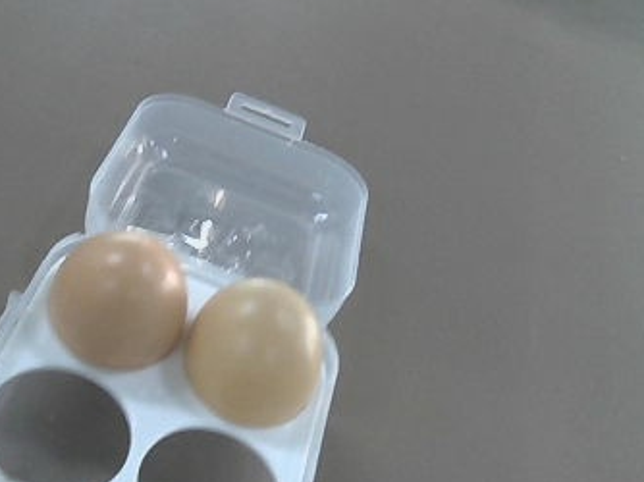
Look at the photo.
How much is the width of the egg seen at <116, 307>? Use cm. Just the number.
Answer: 4.1
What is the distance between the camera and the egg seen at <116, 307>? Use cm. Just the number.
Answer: 25.8
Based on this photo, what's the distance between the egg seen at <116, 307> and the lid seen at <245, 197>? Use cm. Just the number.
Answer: 14.2
